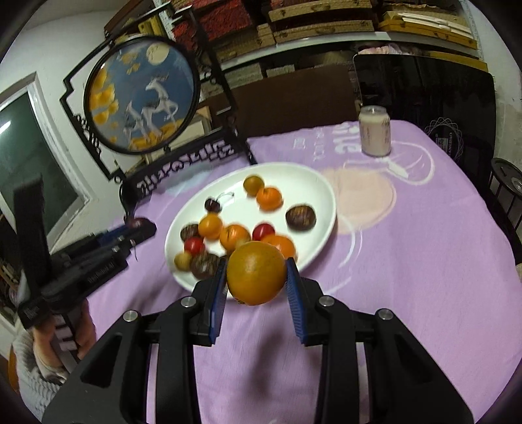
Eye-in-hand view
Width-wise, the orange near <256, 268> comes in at 3 cm.
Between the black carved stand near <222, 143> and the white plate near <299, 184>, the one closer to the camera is the white plate.
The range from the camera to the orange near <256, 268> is 10 cm.
